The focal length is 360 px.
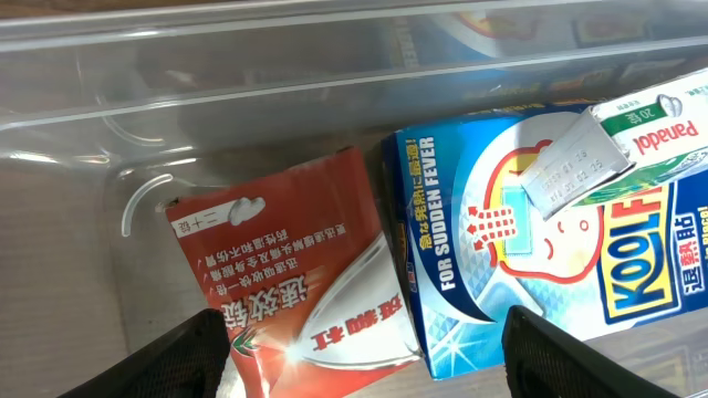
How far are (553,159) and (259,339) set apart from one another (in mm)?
117

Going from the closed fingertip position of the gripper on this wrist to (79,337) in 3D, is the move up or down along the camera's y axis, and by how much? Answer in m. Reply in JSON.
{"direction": "down", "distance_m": 0.022}

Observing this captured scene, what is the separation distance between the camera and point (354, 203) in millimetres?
125

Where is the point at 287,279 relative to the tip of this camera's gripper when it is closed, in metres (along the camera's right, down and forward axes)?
(-0.022, -0.007, 0.024)

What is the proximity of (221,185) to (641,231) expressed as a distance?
0.18 m

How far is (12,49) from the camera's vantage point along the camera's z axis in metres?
0.06

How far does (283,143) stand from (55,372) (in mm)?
130

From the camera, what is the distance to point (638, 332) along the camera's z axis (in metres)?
0.16

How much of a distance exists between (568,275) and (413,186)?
0.257ft

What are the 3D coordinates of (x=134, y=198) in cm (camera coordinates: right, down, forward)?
(-9.3, -0.1, 14.8)

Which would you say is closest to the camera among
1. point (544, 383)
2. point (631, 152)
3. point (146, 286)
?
point (544, 383)

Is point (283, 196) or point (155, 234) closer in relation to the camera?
point (283, 196)

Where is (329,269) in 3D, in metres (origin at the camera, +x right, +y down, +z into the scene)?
(-0.010, 0.023, 0.122)

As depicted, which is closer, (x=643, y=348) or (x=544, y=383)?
(x=544, y=383)

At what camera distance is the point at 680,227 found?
0.528 feet

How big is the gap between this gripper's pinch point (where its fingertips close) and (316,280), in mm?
29

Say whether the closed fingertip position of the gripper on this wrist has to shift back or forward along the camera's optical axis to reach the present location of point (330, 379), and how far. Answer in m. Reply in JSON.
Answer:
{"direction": "forward", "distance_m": 0.027}

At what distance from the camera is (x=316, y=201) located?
122 mm

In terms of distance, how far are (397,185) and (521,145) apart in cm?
5.5

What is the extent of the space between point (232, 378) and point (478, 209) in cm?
11.1

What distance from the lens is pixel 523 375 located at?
3.43 inches

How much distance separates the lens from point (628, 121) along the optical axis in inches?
4.05

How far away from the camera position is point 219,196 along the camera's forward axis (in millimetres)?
116

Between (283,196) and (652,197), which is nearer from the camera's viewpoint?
(283,196)

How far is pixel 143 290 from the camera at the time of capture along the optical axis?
14.8 centimetres

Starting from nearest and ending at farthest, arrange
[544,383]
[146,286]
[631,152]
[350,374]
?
[544,383]
[631,152]
[350,374]
[146,286]

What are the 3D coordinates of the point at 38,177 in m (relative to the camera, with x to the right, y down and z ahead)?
(-0.127, -0.009, 0.142)
